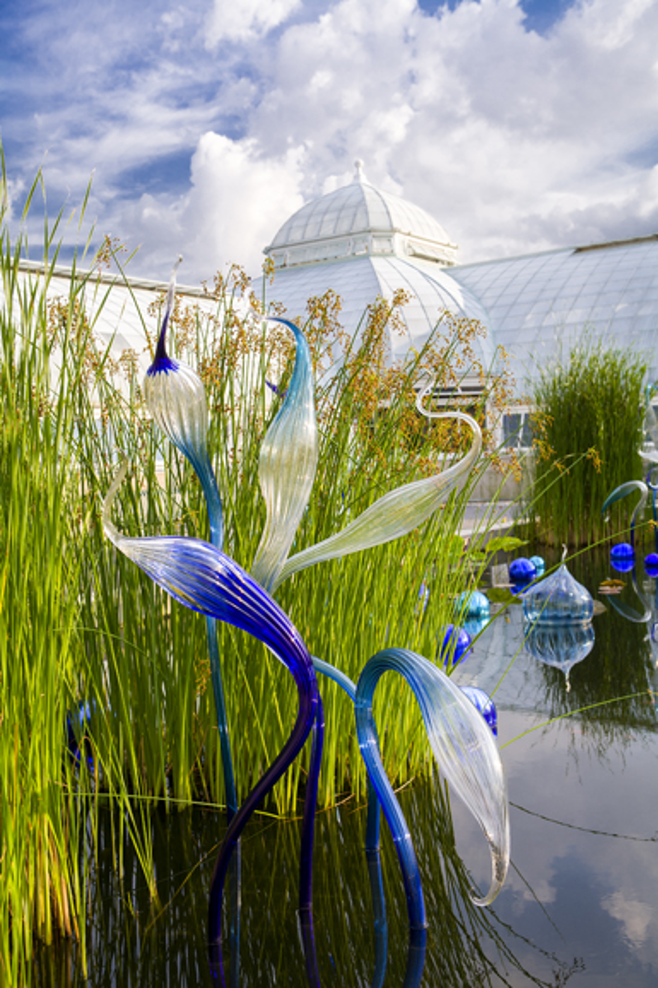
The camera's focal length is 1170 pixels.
Please tell me the depth of the blue glass spike at (185, 412) as seen from the camera.
A: 14.54 metres
B: 4.97 metres
C: 2.90 metres
D: 8.50 metres
C

